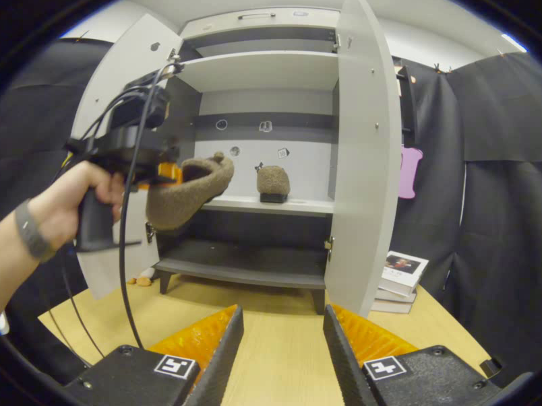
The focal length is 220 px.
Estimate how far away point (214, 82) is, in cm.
55.7
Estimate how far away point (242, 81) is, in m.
0.57
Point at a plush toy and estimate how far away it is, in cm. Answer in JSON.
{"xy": [141, 281], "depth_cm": 58.5}
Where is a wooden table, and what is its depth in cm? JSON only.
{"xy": [268, 370], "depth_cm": 32.8}
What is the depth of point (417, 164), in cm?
86.7
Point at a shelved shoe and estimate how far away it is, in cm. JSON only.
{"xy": [273, 182], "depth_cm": 44.8}
